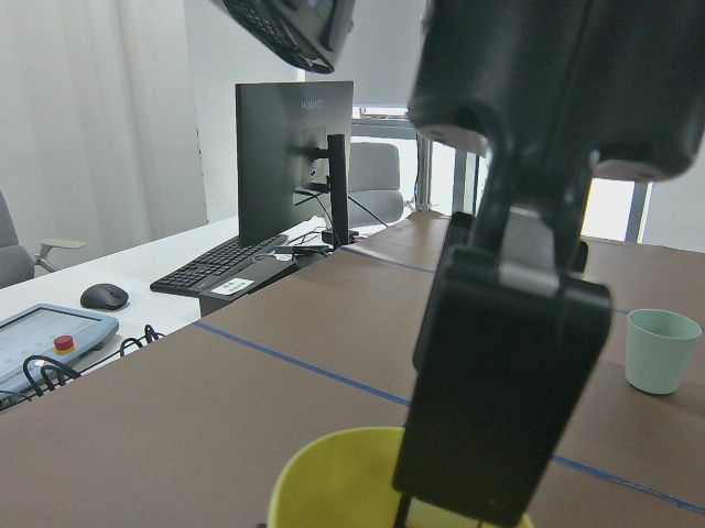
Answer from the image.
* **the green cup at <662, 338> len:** 10.0 cm
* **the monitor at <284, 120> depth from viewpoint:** 106.6 cm
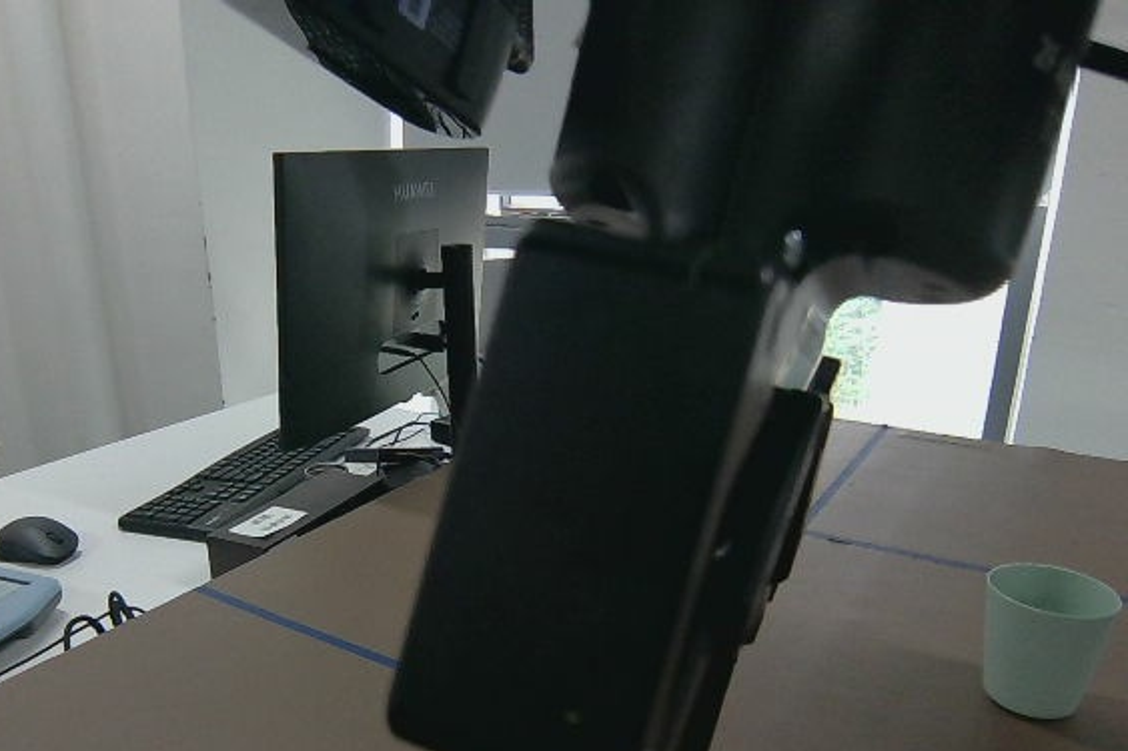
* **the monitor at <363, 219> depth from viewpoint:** 106.6 cm
